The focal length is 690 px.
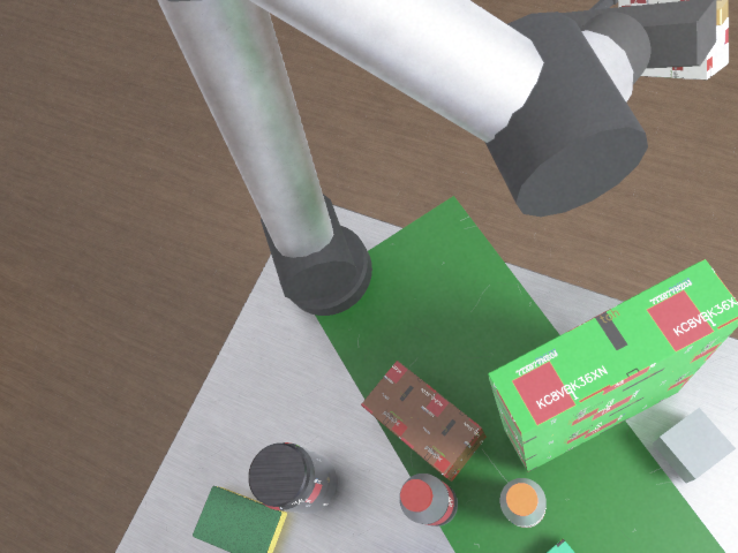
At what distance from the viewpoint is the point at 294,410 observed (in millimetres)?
878

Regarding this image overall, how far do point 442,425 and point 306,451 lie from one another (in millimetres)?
153

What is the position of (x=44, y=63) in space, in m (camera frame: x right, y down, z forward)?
(-1.132, -0.743, 2.457)

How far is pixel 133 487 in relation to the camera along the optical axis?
5.944ft

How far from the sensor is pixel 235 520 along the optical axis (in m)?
0.820

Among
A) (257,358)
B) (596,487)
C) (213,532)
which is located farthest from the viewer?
(257,358)

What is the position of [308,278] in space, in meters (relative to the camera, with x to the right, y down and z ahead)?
(-0.071, 0.002, 0.815)

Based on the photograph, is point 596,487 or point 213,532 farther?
point 213,532

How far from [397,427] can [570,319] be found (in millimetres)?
257

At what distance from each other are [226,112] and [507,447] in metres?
0.497

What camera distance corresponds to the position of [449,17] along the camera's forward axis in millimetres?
414

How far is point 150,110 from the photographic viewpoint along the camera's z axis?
7.450 ft

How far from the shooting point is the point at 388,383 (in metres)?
0.788

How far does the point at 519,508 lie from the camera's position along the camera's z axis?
65.4cm

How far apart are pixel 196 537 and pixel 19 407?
139.2 centimetres

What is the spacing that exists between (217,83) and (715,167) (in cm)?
161.2

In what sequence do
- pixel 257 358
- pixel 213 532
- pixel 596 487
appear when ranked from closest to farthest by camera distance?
pixel 596 487 → pixel 213 532 → pixel 257 358

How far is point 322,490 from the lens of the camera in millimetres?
777

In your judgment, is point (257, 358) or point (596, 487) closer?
point (596, 487)

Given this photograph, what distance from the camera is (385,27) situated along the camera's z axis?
0.411m

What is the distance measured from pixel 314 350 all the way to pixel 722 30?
0.589m

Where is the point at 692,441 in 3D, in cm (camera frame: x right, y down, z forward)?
(34.2, 17.5, 70.8)
